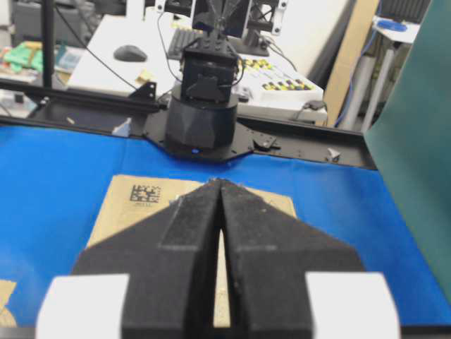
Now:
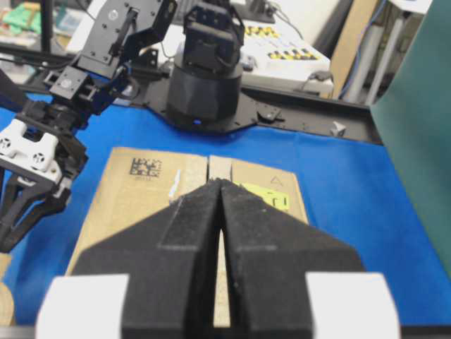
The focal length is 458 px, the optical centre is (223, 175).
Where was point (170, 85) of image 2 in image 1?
[168, 116]
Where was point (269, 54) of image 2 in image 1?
[264, 85]
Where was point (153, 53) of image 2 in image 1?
[152, 86]
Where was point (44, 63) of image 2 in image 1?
[45, 98]
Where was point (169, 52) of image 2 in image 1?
[167, 85]
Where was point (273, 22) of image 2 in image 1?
[267, 55]
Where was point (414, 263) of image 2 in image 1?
[410, 284]
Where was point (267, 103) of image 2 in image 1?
[262, 132]
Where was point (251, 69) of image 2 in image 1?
[246, 100]
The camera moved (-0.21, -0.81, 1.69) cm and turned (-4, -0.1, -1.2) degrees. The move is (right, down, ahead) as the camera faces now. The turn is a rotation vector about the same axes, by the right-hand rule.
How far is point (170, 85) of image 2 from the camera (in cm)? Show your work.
Match in image 1: (168, 116)
Lens distortion: small
With the camera's turn undone = (168, 116) rotated by (4, 0.1, 1.2) degrees = (170, 82)
Shift in y = 82 − 85 = -3 px, too small to triangulate
Estimated depth ≈ 78.2 cm
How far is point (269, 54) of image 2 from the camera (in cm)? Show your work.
Match in image 1: (264, 85)
Lens distortion: small
With the camera's turn undone = (264, 85) rotated by (4, 0.1, 1.2) degrees = (268, 52)
Shift in y = 52 − 54 = -2 px, too small to triangulate
Estimated depth ≈ 119.7 cm
